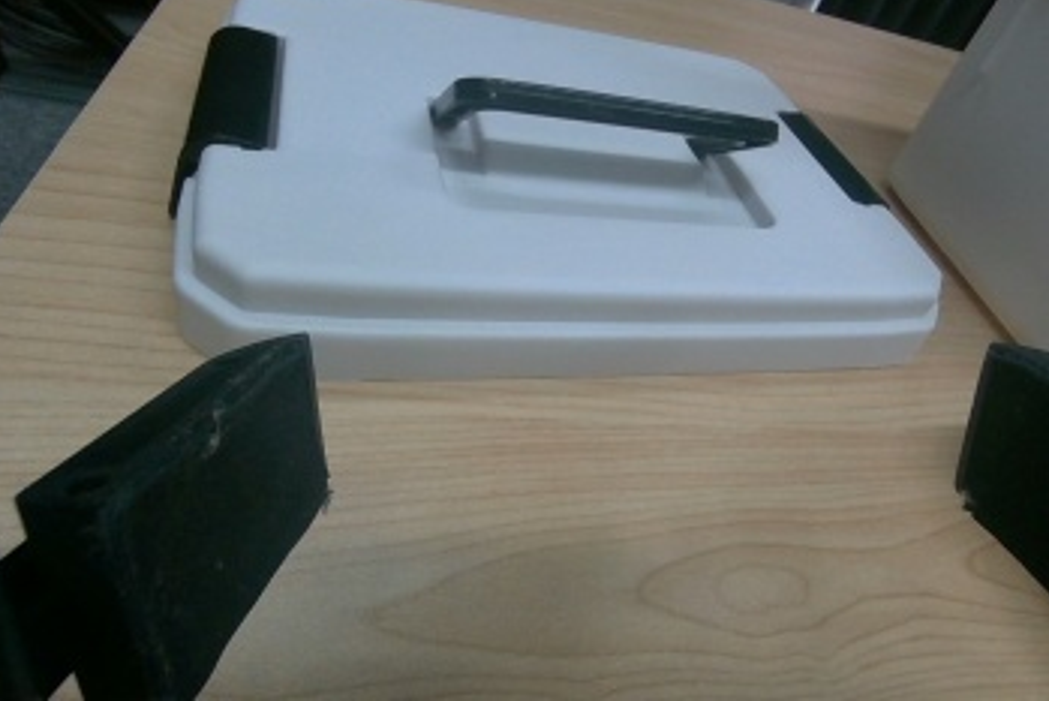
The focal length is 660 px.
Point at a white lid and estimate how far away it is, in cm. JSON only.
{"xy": [545, 263], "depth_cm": 17.2}
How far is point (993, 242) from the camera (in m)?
0.261
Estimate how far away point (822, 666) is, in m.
0.145
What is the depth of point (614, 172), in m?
0.220
